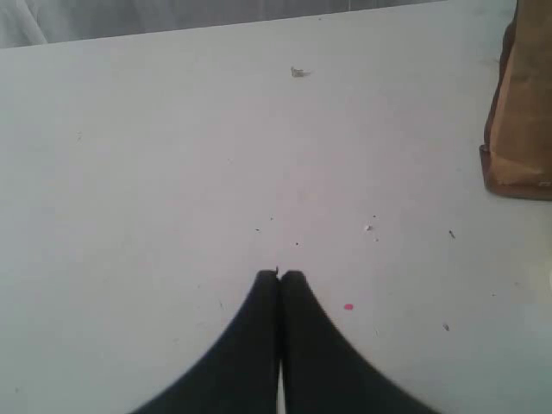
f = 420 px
Does the camera see the spot at pixel (x=474, y=228) at a greater distance than the spot at pixel (x=88, y=113)? (Y/N)
Answer:
N
Does the camera see the spot at pixel (x=399, y=101) at a greater distance than the spot at pixel (x=438, y=247)? (Y/N)
Answer:
Y
Does the camera see the spot at pixel (x=59, y=210) at a greater distance than the spot at pixel (x=197, y=357)? (Y/N)
Answer:
Y
Quick one: depth of the spot at pixel (x=152, y=343)?
Answer:
287 mm
Please give distance of the spot at pixel (x=438, y=247) from the spot at pixel (x=399, y=101).
Answer:
215 mm
